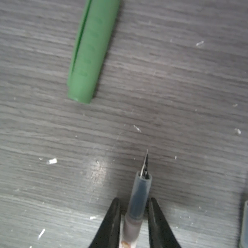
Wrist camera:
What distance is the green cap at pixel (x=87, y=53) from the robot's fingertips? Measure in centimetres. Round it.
Roughly 9 cm.

